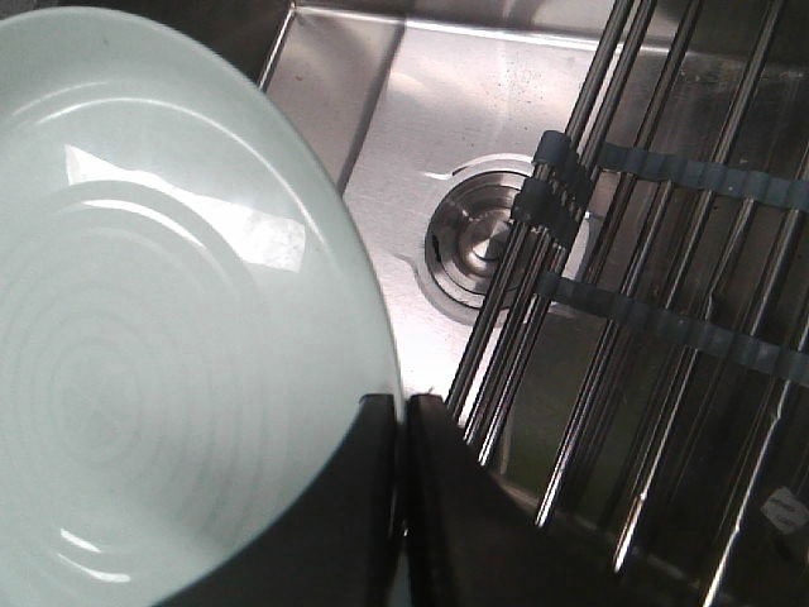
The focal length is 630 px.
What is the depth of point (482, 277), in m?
0.49
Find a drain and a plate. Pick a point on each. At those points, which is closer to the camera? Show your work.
Drain: pixel (468, 230), depth ≈ 49.7 cm
Plate: pixel (195, 331), depth ≈ 13.8 cm
Comparison: 13.8 < 49.7
Closer to the camera: plate
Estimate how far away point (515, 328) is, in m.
0.29
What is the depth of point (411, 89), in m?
0.55
